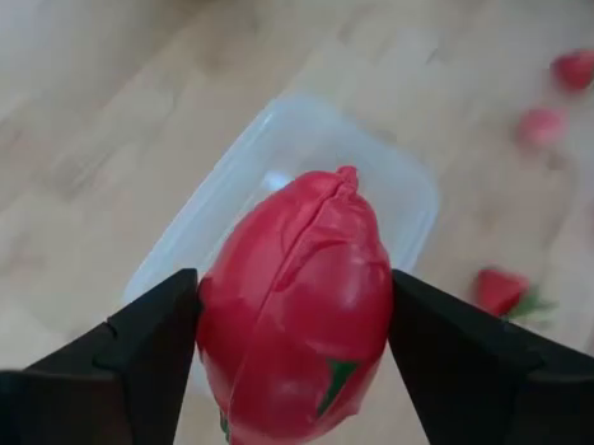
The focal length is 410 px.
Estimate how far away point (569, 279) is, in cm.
29.7
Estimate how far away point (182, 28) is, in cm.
32.4
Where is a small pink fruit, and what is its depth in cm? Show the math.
Position in the image: (541, 129)
Opposite edges: (541, 108), (541, 146)
Apparent size = 146 - 108 = 38 px
Physical size: about 3.0 cm
Distance = focal length * physical size / apparent size = 410 * 3.0 / 38 = 32.4 cm
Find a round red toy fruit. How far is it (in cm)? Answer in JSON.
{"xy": [295, 285], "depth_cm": 8.5}
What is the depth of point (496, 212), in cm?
30.6
